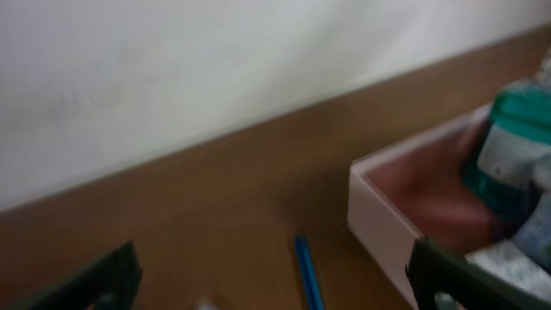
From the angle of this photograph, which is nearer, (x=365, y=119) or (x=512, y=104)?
(x=512, y=104)

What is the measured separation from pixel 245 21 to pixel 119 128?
0.26 m

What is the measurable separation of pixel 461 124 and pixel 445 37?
0.37 metres

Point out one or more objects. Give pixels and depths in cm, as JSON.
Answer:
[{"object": "pen", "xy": [306, 271], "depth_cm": 28.9}]

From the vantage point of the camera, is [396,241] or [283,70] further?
[283,70]

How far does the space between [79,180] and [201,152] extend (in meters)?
0.21

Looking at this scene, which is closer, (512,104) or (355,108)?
(512,104)

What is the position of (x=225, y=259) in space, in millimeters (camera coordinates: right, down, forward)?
(-58, 118, 316)

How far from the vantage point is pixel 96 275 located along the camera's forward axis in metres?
0.07

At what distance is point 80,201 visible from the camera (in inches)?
16.73

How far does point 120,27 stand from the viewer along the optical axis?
36.2cm

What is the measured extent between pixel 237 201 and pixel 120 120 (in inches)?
9.03

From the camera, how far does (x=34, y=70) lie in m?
0.36

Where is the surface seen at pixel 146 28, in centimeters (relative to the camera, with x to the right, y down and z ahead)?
(-17.4, -17.1, 37.3)

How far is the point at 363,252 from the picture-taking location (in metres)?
0.30

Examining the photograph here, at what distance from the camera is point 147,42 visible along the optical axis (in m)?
0.38

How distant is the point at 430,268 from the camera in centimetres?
8.2

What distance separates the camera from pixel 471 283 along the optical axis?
66 mm
